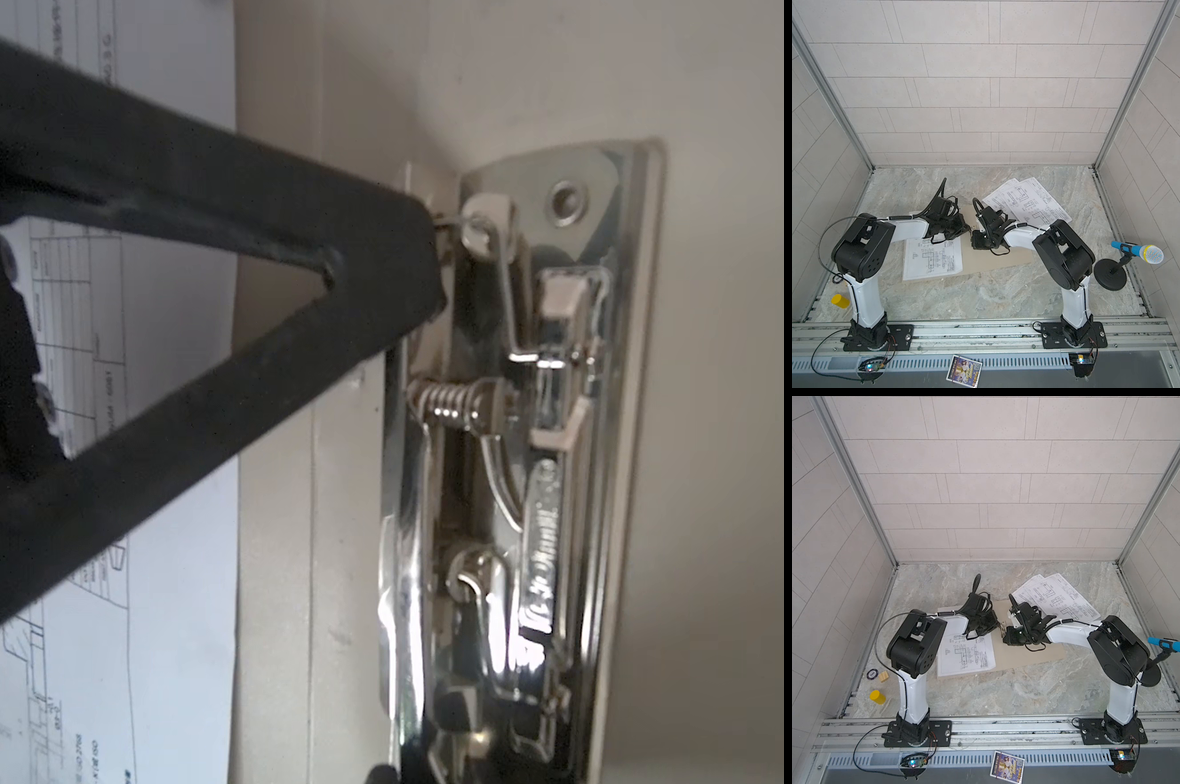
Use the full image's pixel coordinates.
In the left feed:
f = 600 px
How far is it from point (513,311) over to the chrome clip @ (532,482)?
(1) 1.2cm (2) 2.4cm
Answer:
2
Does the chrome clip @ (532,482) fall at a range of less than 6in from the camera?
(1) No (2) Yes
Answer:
2
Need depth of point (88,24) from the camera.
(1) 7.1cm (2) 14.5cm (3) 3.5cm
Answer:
2
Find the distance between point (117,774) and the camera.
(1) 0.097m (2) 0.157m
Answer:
2
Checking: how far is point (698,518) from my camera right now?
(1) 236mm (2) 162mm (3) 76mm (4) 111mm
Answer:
3
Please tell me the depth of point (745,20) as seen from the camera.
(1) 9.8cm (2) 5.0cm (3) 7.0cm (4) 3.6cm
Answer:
3
